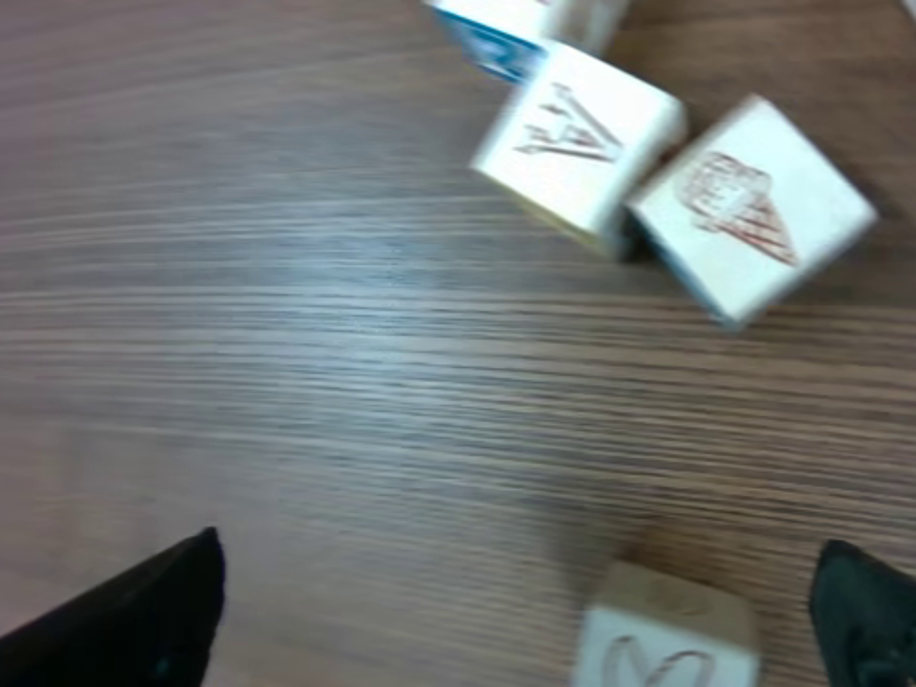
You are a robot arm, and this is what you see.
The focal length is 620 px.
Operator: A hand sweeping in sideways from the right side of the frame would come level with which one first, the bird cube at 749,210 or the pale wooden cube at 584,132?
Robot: the bird cube
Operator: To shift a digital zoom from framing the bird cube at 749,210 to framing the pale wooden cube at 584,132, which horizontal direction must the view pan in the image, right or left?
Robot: left
